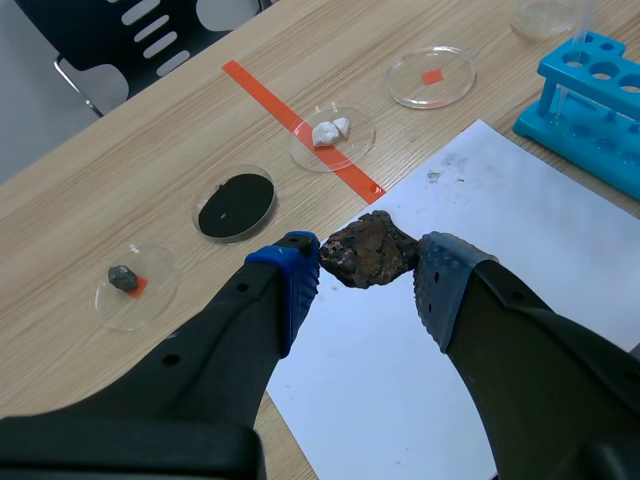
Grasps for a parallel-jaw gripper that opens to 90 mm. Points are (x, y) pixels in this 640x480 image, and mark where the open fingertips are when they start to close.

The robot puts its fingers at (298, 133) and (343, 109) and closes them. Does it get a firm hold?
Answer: No

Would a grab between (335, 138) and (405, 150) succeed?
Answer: No

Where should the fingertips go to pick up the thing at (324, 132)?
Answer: [[301, 130], [366, 139]]

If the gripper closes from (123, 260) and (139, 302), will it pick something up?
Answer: Yes

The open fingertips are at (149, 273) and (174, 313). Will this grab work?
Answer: No

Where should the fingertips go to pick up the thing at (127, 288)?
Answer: [[114, 300], [143, 264]]

